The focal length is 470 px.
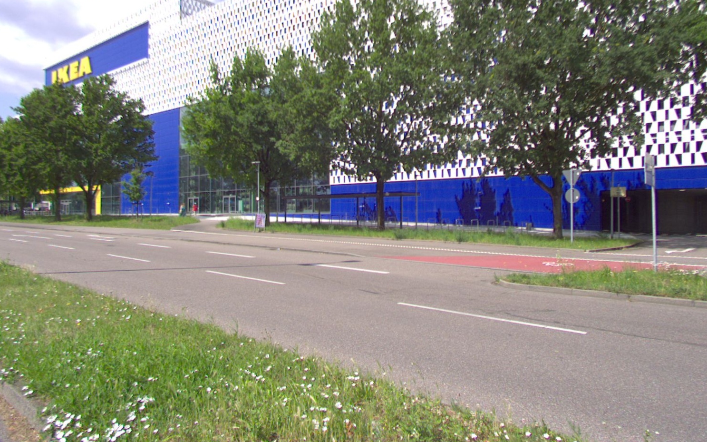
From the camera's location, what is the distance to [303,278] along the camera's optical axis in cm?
1139

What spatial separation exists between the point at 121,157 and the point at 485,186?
36247 mm

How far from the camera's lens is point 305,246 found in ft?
71.0

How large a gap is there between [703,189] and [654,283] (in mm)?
30101

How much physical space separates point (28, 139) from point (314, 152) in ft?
110

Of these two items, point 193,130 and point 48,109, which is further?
point 48,109

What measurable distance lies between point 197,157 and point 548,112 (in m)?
27.4

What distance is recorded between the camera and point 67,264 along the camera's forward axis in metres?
13.0

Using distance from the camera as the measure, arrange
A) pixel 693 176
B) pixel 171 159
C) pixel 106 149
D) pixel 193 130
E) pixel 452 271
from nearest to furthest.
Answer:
pixel 452 271 → pixel 693 176 → pixel 193 130 → pixel 106 149 → pixel 171 159

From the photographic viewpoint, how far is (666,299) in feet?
28.1

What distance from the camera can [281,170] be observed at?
1392 inches

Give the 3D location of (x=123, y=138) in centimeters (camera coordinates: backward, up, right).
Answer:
(-4877, 828, -2359)

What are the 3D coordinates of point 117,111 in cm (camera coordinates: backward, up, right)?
(-4843, 1086, -2417)

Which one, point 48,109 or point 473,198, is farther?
point 48,109

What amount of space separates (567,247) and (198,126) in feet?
83.5

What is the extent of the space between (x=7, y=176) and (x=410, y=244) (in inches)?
1989

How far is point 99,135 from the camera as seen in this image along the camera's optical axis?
5018 centimetres

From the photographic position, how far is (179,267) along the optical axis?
13.1m

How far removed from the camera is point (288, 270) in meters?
13.1

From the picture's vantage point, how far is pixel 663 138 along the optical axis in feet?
106

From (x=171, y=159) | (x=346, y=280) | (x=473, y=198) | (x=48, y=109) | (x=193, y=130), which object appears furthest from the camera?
(x=171, y=159)

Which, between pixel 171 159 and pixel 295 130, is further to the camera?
pixel 171 159

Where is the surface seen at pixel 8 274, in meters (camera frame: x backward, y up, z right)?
(-9.03, -0.98, -6.47)
